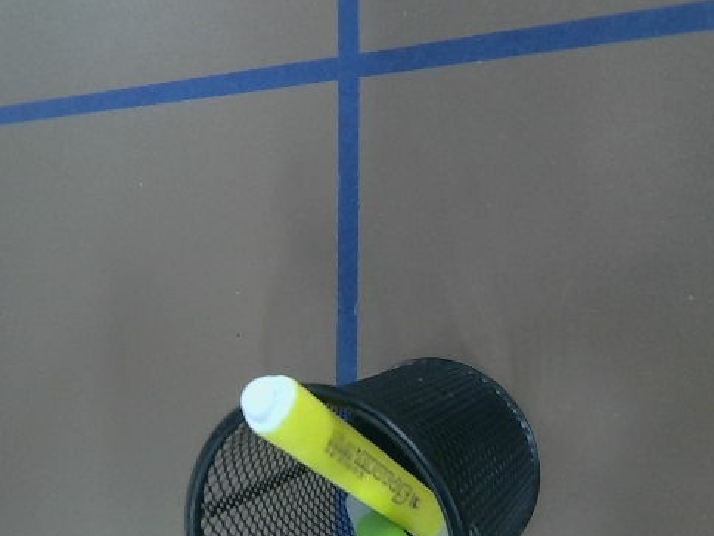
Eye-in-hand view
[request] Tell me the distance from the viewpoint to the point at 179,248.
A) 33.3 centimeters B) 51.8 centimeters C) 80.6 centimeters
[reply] A)
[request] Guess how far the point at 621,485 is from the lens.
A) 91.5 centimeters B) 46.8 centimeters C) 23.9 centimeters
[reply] C)
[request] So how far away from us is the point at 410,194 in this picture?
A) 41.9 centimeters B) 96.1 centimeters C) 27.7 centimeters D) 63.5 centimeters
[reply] C)
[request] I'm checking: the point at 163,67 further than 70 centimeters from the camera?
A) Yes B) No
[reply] B)
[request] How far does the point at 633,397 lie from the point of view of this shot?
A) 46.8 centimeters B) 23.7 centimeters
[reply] B)
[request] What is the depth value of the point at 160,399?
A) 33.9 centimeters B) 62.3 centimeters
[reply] A)
